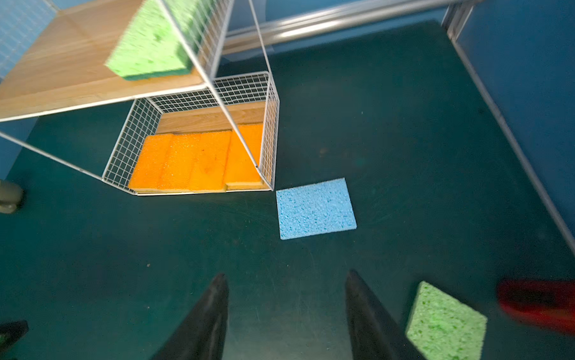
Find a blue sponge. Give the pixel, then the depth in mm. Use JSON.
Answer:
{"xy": [315, 208], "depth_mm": 363}

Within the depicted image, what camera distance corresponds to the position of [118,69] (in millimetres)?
181

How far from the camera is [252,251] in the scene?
0.373 m

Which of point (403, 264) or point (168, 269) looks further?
point (168, 269)

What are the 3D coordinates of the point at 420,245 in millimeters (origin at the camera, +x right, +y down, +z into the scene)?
(197, 89, 335)

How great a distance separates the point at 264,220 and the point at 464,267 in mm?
299

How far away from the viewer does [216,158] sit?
1.339ft

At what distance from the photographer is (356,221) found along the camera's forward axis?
362 millimetres

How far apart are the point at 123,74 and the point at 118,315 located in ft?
1.242

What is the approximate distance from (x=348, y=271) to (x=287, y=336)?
0.121 m

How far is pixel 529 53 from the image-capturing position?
13.54 inches

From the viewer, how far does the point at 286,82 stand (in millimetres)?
485

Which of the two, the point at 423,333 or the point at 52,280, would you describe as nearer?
the point at 423,333

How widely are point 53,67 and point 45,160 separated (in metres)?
0.473

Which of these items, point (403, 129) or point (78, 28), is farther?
point (403, 129)

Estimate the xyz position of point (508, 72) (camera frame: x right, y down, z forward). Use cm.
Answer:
(39.7, -18.1, 37.9)

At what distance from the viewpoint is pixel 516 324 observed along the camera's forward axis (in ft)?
0.944

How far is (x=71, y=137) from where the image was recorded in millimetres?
552
